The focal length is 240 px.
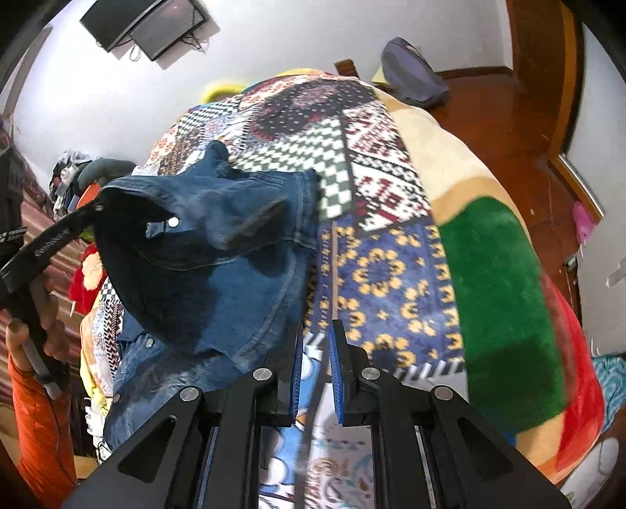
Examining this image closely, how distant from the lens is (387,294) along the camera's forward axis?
0.596 feet

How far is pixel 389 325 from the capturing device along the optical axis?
17.0 centimetres

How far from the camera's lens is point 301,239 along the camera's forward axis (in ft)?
0.770

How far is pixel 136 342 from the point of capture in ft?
0.987

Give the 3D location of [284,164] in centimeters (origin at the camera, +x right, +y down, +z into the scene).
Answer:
(-4.6, -14.5, 33.1)

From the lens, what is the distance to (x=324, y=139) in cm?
30.7

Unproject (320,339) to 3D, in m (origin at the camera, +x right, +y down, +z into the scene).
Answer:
(0.004, 0.063, 0.193)

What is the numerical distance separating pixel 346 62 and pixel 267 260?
2.762 feet

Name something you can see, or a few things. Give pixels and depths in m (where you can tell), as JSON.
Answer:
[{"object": "purple bag", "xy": [411, 74], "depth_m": 0.945}, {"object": "screen", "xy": [148, 23]}, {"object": "blue denim jacket", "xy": [219, 250]}, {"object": "wooden floor", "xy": [508, 117]}]

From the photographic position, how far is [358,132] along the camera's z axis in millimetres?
281

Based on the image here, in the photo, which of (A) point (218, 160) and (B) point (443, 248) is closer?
(B) point (443, 248)

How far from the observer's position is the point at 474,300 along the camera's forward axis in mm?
141

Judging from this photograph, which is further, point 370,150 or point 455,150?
point 370,150

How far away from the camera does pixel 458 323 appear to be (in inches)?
5.64

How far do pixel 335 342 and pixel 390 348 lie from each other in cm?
8.6

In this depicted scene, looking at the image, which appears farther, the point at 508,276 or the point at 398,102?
the point at 398,102

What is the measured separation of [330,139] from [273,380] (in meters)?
0.311

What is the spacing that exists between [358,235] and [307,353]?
0.115m
